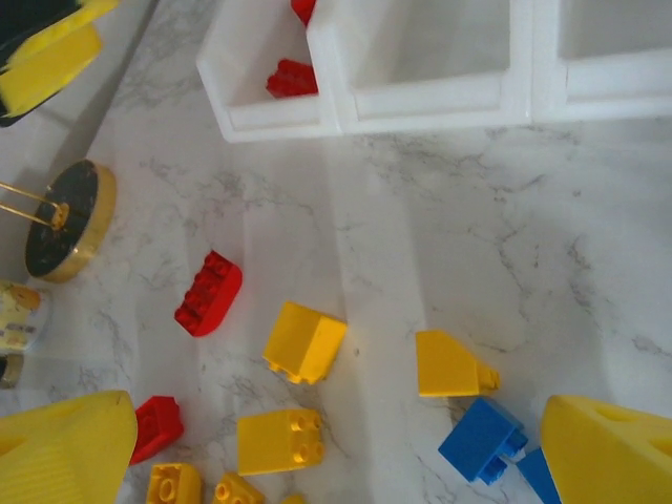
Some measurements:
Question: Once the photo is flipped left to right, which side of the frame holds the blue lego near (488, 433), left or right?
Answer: left

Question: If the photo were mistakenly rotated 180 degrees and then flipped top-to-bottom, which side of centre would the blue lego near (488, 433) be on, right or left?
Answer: left

